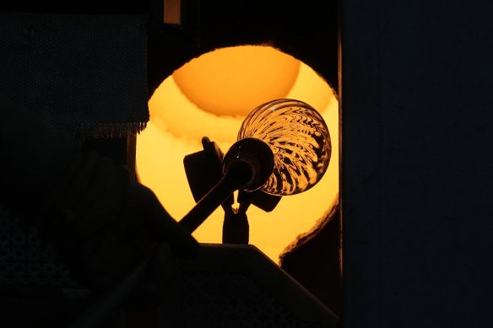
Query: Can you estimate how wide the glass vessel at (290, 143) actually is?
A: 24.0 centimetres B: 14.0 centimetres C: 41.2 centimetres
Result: B
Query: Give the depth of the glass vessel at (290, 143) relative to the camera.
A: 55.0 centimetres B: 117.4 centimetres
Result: B
